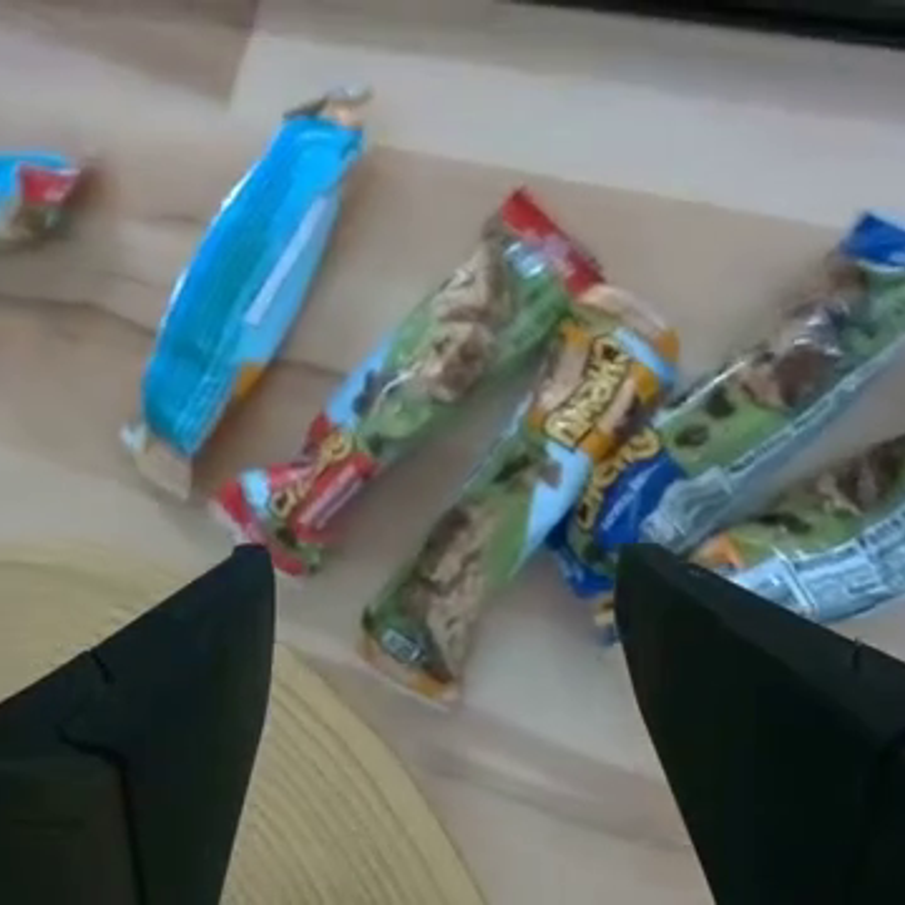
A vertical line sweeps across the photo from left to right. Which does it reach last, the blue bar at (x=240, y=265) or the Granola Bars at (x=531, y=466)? The Granola Bars
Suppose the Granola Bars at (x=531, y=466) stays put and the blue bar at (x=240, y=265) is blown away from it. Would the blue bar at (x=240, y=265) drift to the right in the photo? No
